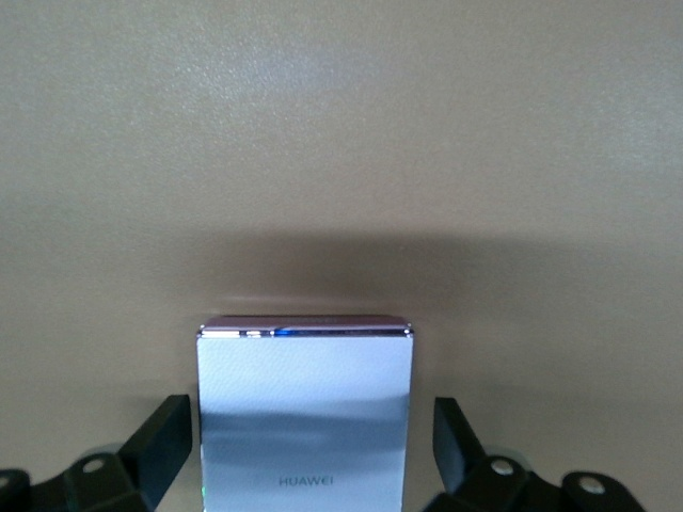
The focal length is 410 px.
Tell me how far into the scene pixel (177, 340) sits, measured from the camera. (Unit: cm) Answer: approximately 15.2 cm
Pixel (171, 221): less than 6 cm from camera? Yes or no? Answer: no
How far into the scene is pixel (480, 145), counting from the camera? (Unit: cm) Answer: approximately 14.5 cm
Camera-to-pixel (14, 272) range? (Unit: cm) Answer: approximately 14.4 cm
